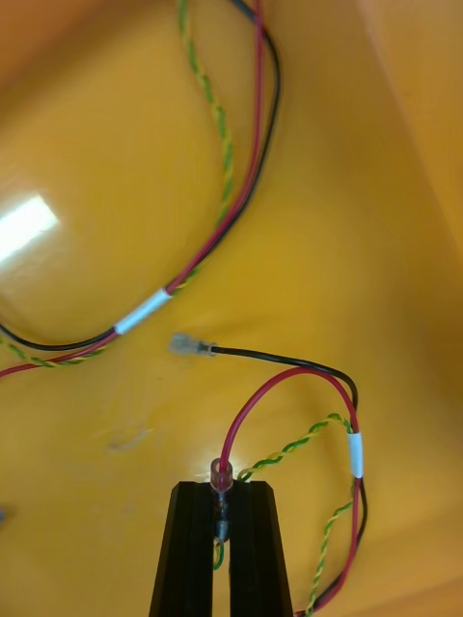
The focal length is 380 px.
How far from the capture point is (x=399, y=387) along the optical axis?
14.4cm

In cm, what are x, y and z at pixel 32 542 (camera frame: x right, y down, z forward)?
(-8.8, 10.8, 17.3)

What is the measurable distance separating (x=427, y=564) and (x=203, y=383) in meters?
0.137

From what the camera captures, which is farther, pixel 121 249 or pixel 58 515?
pixel 58 515

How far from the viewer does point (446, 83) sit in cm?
10.2

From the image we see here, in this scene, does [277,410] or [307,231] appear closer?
[307,231]

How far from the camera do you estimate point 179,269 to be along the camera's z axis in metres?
0.131

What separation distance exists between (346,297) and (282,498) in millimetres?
92

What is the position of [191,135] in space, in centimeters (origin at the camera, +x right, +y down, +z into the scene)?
(-1.0, -5.4, 11.7)

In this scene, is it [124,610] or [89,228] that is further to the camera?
[124,610]

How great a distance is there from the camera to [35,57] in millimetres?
112

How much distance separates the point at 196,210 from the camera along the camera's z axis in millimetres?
124

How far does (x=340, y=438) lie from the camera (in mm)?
152

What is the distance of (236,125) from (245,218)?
0.028 m

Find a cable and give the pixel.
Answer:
[355, 453]

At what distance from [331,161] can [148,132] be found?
58 mm

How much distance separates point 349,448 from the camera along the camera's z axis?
0.500ft

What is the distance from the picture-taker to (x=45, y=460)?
158mm
